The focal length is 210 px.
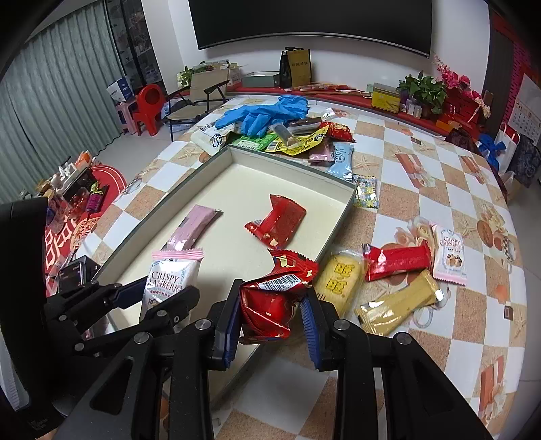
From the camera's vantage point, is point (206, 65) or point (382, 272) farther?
point (206, 65)

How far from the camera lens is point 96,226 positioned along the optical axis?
0.917ft

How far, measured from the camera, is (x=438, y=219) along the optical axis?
22.3cm

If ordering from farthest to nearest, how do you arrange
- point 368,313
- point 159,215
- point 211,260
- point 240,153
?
point 240,153
point 159,215
point 211,260
point 368,313

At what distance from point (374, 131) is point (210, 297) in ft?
1.361

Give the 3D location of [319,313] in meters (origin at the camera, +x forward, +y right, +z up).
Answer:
(0.083, 0.020, -0.035)

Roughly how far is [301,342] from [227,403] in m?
0.092

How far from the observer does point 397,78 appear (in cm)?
92.8

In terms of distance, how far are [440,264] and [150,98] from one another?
7.829 ft

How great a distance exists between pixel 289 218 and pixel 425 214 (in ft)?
0.627

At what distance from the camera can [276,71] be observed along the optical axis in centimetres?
129.8

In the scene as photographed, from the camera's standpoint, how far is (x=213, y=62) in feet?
3.802

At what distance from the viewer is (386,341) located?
0.218 feet

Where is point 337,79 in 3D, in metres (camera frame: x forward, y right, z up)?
(1.176, 0.469, 1.111)

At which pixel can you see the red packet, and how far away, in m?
(271,298), 0.097 m

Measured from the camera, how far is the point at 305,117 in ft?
1.268

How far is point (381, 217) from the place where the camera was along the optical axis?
236 mm

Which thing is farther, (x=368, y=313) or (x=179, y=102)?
(x=179, y=102)
